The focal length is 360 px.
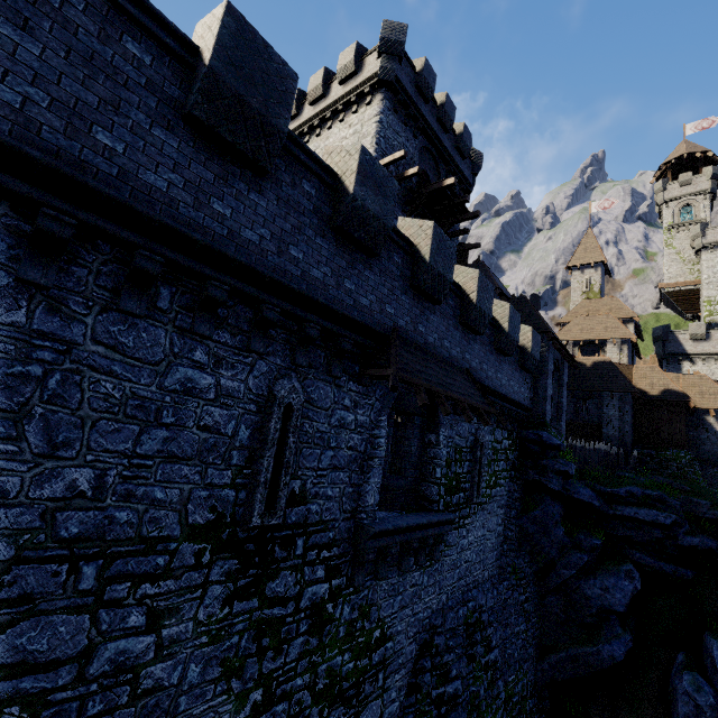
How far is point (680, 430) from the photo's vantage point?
26.7 meters

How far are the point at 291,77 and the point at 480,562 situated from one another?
616 inches

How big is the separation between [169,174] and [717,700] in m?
23.3

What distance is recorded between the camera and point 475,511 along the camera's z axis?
13.3m

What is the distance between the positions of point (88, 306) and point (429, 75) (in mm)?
23336

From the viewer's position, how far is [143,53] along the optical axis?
4.72 meters

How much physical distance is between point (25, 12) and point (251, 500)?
22.4 feet

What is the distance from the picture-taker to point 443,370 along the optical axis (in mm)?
10125

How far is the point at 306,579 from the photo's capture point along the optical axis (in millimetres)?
7203

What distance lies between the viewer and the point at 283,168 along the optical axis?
6410 millimetres

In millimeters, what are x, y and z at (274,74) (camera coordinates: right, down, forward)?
(-1335, -4484, 5660)

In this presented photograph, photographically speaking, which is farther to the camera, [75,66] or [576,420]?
[576,420]

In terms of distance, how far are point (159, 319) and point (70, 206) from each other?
1.64 metres

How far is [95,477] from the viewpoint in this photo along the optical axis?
4.60m

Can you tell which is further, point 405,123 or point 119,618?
point 405,123

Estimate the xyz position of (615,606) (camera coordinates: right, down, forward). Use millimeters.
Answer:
(11570, 11165, 16203)

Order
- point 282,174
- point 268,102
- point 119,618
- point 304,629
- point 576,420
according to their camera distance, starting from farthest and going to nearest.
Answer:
1. point 576,420
2. point 304,629
3. point 282,174
4. point 268,102
5. point 119,618

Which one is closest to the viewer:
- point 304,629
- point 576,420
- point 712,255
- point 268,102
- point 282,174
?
point 268,102

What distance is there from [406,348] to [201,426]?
199 inches

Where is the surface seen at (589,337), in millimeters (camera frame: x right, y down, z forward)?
(22135, -2100, 34469)

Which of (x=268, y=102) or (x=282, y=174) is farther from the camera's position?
(x=282, y=174)

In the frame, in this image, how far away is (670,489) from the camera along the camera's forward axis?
2138cm

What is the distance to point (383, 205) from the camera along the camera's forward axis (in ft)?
25.5
